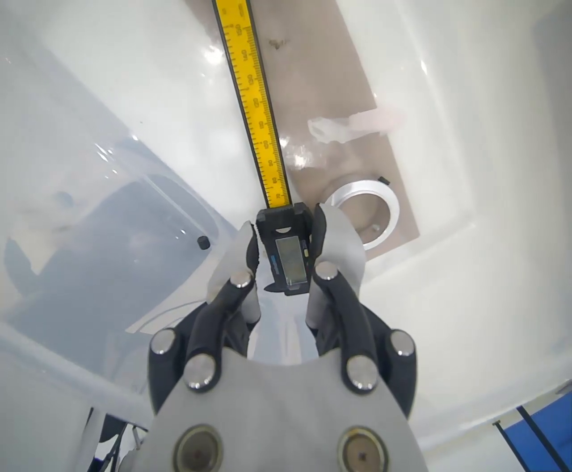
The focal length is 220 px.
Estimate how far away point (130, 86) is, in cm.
10.3
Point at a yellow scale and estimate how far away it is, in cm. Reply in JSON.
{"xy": [233, 14], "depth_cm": 8.5}
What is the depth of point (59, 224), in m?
0.14
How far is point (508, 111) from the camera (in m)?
0.12
